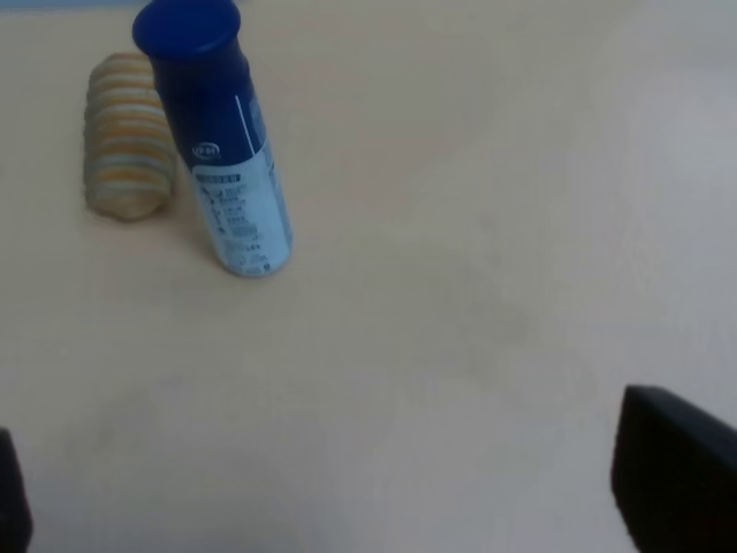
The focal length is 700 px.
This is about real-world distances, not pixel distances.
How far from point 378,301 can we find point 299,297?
4.9cm

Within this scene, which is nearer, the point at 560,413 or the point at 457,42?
the point at 560,413

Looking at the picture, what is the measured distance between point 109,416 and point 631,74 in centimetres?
44.6

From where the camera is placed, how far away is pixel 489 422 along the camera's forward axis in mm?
393

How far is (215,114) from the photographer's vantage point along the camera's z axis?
13.47 inches

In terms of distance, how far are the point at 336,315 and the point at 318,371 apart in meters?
0.040

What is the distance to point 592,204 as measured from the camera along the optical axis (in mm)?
479

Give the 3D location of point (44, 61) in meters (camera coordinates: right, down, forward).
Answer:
(-0.268, -0.186, 0.577)

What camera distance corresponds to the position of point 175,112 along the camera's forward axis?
1.122ft

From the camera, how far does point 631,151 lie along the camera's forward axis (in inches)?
19.86

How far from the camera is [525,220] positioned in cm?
47.3

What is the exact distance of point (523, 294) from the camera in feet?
1.443

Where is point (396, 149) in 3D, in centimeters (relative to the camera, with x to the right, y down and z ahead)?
(1.6, -10.3, 51.4)

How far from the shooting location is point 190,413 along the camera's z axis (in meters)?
0.402

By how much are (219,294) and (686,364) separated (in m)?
0.283

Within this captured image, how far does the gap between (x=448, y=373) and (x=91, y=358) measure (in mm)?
212

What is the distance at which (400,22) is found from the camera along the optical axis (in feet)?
1.949

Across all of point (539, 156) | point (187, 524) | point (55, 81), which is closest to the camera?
point (187, 524)

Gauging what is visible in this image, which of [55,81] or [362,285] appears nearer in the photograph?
[362,285]

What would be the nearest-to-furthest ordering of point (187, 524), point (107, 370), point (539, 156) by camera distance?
point (187, 524) → point (107, 370) → point (539, 156)

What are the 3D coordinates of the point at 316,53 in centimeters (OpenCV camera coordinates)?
(-4.8, -19.2, 57.5)

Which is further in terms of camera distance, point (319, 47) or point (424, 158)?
point (319, 47)

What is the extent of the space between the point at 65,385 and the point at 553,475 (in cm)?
28.0
